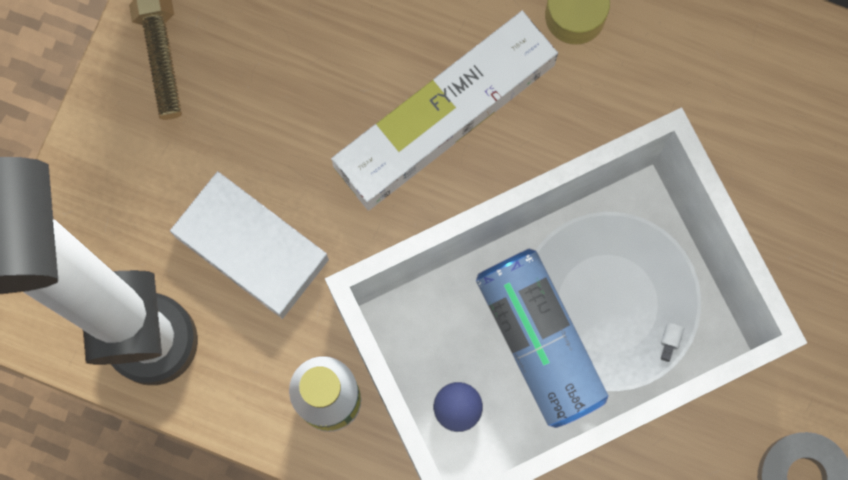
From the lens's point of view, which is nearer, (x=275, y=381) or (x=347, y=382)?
(x=347, y=382)

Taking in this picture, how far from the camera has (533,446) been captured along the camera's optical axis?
4.276ft

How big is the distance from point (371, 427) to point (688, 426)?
256 millimetres

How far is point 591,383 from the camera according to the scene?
48.90 inches

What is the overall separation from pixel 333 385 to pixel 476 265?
19.9cm

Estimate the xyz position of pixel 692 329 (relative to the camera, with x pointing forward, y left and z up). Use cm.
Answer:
(129.6, -21.5, -7.2)

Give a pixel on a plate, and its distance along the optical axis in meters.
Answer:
[623,293], 1.321 meters

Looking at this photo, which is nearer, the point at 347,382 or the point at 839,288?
the point at 347,382

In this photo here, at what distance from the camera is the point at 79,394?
131.4cm

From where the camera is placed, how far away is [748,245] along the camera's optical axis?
121.3 cm

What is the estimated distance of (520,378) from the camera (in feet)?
4.307

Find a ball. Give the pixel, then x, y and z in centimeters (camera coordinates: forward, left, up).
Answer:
(458, 407), at (126.9, -2.7, -13.1)

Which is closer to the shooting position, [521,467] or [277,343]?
[521,467]

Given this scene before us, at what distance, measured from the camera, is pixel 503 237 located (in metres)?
1.333

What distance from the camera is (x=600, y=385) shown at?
4.099ft

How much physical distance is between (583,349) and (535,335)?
0.042m

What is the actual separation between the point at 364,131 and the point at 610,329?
0.261 meters

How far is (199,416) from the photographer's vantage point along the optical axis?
4.299 feet

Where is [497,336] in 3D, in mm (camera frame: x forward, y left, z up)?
(1319, -60, -79)
